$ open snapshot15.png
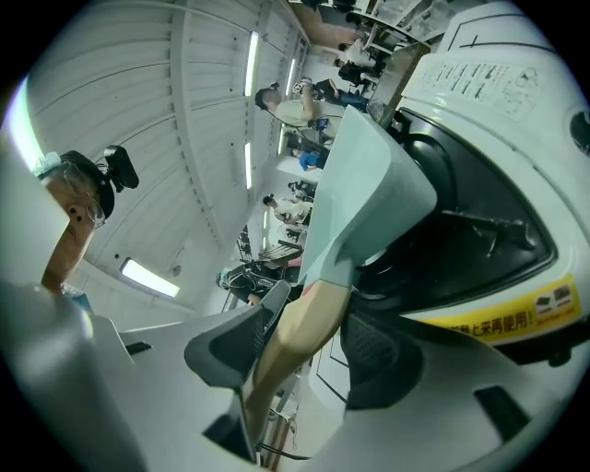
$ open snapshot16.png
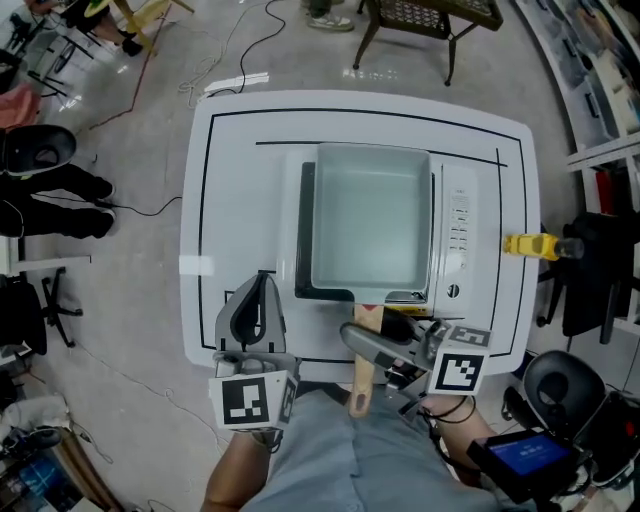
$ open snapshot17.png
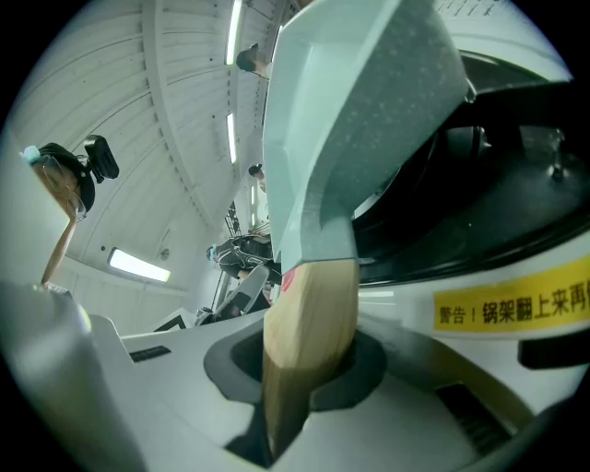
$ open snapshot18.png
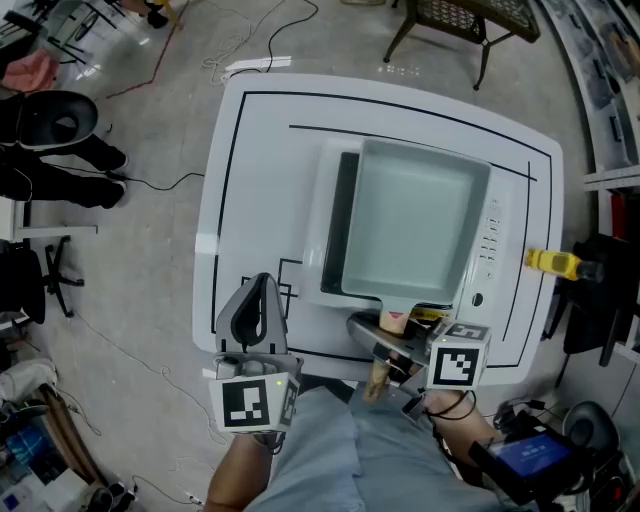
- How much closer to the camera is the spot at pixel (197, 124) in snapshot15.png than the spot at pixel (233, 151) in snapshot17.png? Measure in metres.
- 1.38 m
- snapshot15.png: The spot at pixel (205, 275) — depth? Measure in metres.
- 3.55 m
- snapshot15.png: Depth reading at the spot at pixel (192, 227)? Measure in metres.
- 2.58 m
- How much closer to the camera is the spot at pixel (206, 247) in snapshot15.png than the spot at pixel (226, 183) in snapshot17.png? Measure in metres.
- 0.97 m
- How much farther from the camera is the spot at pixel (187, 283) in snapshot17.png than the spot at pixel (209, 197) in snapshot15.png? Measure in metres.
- 0.61 m
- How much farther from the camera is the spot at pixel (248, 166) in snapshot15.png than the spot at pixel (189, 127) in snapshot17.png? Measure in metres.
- 1.47 m
